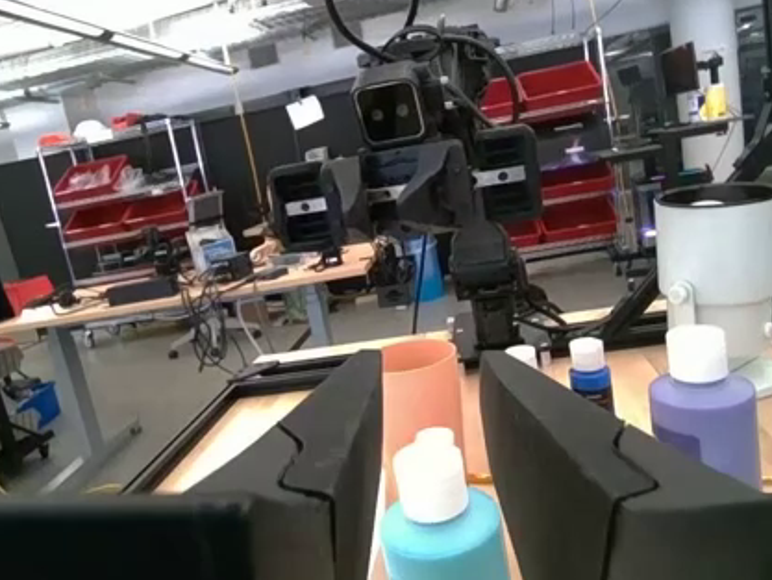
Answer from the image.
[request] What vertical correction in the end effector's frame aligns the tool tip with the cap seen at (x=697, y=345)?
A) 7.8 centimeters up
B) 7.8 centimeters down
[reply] B
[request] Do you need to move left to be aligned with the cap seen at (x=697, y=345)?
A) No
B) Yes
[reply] A
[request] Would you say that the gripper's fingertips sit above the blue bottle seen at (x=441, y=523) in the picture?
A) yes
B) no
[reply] A
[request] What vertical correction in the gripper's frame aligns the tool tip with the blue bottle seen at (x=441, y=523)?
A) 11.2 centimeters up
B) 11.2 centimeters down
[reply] B
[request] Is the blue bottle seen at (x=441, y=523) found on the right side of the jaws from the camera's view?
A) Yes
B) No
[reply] A
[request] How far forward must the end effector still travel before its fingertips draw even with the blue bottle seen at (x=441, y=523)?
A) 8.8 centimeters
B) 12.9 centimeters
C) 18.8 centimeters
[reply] A
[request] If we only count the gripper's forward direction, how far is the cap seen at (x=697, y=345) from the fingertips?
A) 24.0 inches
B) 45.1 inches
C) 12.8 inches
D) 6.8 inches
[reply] D
